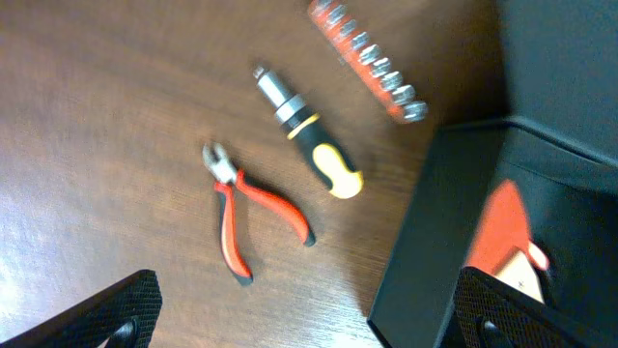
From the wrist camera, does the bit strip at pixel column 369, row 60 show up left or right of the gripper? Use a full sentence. Horizontally, the bit strip at pixel column 369, row 60 is offset from the gripper to the right.
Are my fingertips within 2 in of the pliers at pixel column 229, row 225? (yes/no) No
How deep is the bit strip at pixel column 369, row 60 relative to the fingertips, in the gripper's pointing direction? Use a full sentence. The bit strip at pixel column 369, row 60 lies ahead of the gripper tips, along the gripper axis, by 7.1 in.
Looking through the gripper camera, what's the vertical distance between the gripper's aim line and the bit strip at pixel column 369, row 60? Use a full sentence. In the eye-in-hand camera, the up/down gap between the gripper's aim and the bit strip at pixel column 369, row 60 is 1.8 in up.
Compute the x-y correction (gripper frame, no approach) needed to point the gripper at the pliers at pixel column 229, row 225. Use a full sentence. The alignment correction needed for the pliers at pixel column 229, row 225 in the gripper's own frame is 2.3 in left and 2.5 in down.
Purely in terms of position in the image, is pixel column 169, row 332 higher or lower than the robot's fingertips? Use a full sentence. Pixel column 169, row 332 is lower in the image.
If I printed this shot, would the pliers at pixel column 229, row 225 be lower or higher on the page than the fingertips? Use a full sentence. In the shot, the pliers at pixel column 229, row 225 appears higher than the fingertips.
